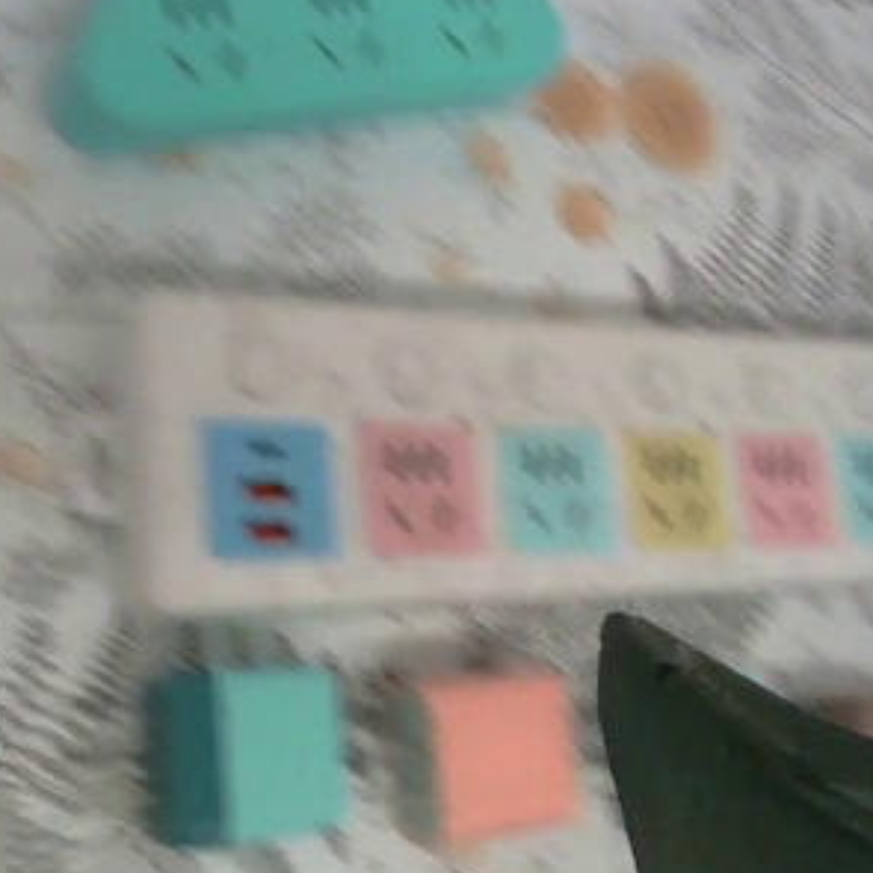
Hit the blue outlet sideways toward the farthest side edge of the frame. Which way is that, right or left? Right
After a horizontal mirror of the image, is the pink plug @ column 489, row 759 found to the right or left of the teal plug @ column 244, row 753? Left
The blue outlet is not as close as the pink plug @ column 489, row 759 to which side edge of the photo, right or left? Right
